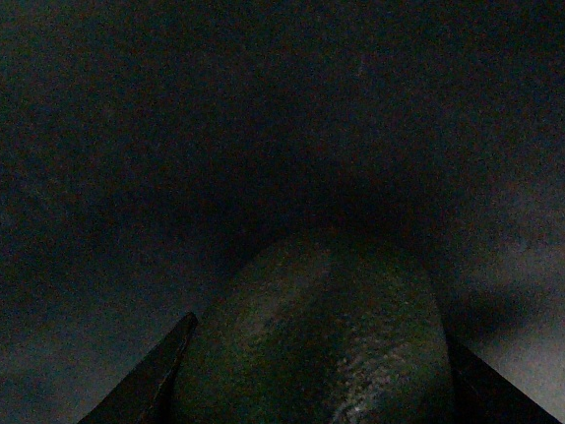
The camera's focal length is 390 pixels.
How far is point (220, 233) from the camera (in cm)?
12.5
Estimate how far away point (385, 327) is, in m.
0.066
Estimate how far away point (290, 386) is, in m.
0.060
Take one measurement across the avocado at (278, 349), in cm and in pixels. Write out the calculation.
Actual size ≈ 4.9 cm
Opposite edges: (186, 349), (447, 349)
Size in pixels = 447 − 186 = 261 px
